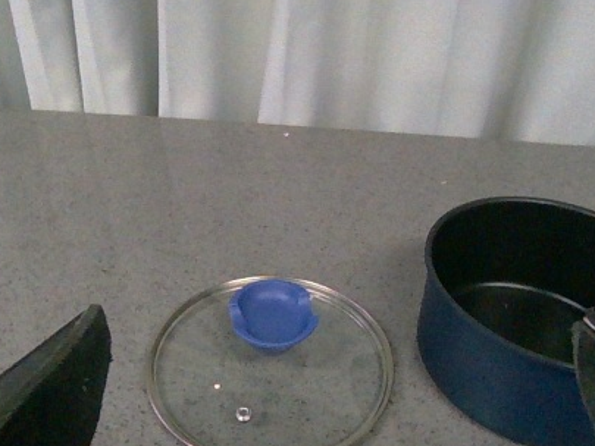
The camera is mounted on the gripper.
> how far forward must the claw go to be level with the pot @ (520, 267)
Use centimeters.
Roughly 30.4 cm ahead of the tips.
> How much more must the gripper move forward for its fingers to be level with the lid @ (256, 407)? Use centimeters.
18.6 cm more.
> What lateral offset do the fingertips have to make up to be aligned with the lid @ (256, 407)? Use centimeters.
Maybe 2.5 cm to the left.
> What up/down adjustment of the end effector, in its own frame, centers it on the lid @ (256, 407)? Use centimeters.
Shift 23.2 cm down.
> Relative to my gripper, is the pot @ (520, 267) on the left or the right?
Right, judging by the image.
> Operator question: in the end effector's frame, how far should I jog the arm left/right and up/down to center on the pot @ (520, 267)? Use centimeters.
Move 18.3 cm to the right and 20.7 cm down.
